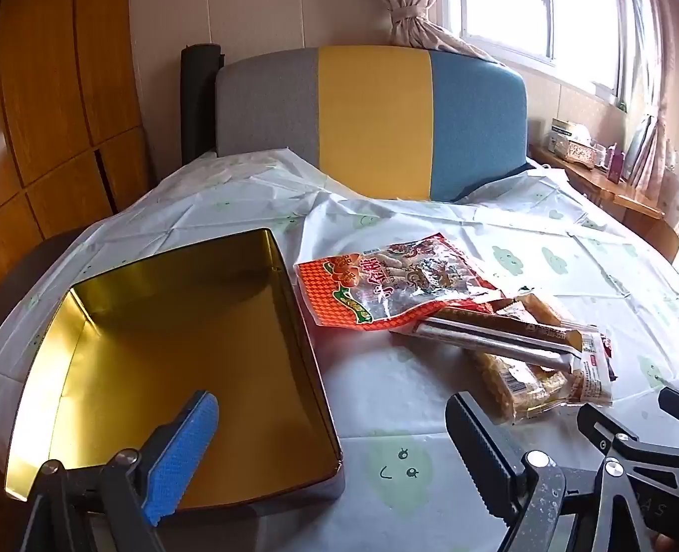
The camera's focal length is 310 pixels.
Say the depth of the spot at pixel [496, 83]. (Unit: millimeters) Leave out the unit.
822
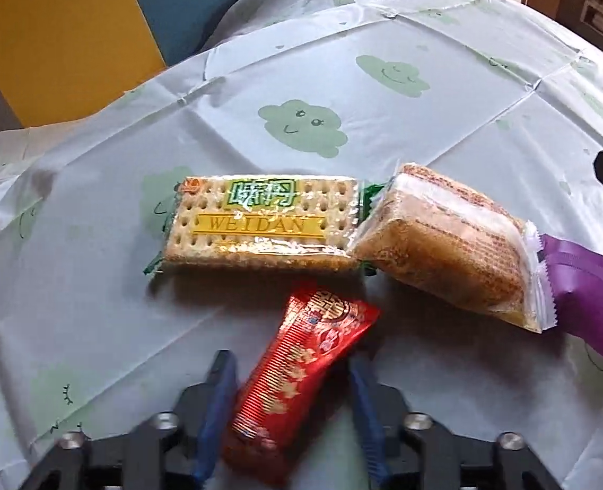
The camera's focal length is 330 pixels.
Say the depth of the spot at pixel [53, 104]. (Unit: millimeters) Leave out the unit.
543
